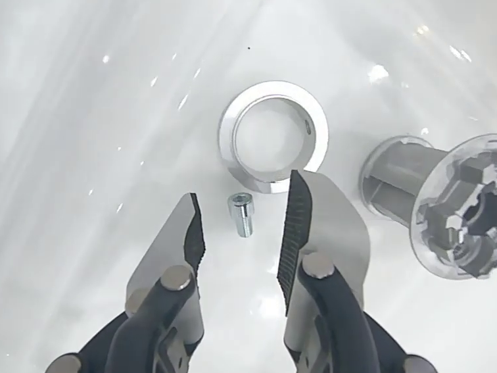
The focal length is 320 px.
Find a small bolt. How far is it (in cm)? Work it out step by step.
Location: (240, 216)
Edges: (238, 193), (246, 238)
Size in the image = √((246 − 238)² + (238 − 193)²) = 46 px
True size ≈ 2.5 cm
Depth = focal length × true size / size in the image = 320 × 2.5 / 46 = 17.4 cm
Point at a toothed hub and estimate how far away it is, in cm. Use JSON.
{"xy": [463, 212], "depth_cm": 10.8}
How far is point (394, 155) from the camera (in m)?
0.157
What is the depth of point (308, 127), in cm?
15.8
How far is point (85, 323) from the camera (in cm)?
17.2
